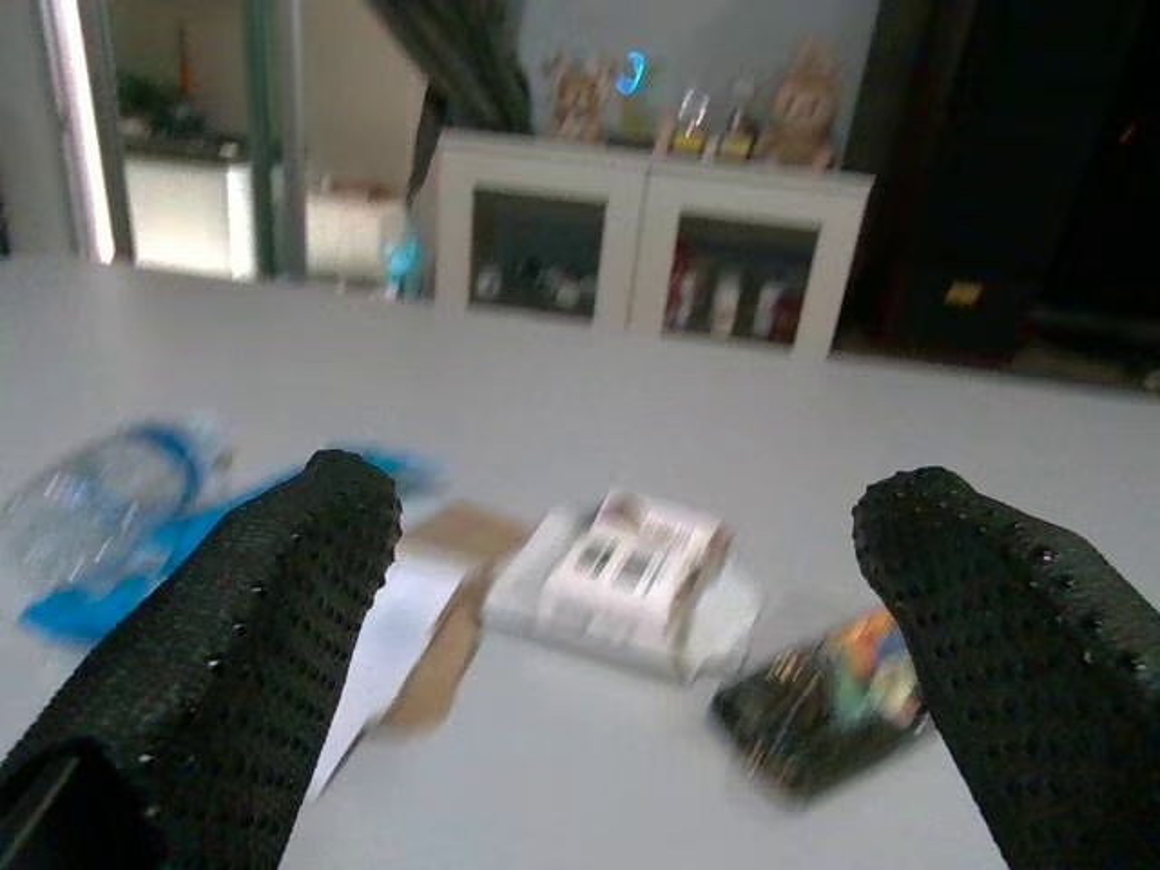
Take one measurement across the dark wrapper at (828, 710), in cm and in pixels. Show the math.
Physical size ≈ 5.0 cm
Endpoints: (792, 645), (861, 769)
Apparent size = √((861 − 792)² + (769 − 645)²) = 142 px
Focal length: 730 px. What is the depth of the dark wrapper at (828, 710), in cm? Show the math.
Depth = focal length × physical size / apparent size = 730 × 5.0 / 142 = 25.7 cm
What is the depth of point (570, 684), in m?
0.29
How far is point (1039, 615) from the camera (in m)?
0.07
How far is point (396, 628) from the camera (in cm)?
29.3
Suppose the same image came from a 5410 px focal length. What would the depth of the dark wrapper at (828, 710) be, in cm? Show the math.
Depth = focal length × physical size / apparent size = 5410 × 5.0 / 142 = 190.5 cm
